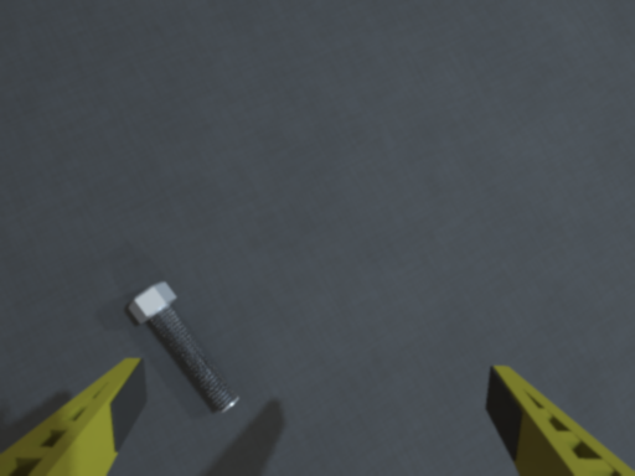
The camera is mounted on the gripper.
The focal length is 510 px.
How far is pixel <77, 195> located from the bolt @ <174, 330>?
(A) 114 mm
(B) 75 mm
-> B
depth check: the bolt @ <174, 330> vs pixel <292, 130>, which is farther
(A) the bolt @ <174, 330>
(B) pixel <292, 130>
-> B
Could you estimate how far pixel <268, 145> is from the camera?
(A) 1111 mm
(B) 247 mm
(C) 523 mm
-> B
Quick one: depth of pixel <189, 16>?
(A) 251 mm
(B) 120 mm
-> A
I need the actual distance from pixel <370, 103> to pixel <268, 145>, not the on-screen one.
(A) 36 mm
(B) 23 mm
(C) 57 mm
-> C
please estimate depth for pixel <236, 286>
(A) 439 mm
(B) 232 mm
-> B
